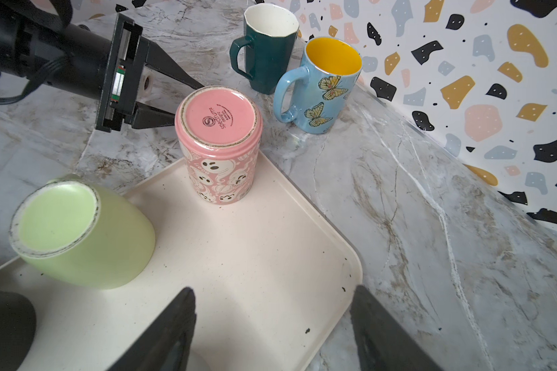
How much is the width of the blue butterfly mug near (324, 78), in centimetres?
9.1 centimetres
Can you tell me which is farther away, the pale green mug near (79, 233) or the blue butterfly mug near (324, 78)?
The blue butterfly mug
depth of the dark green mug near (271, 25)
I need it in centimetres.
37.5 centimetres
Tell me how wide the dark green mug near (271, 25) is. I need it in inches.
3.2 inches
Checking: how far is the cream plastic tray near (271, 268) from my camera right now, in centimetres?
27.2 centimetres
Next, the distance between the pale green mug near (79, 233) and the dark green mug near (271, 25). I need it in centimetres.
36.7 centimetres
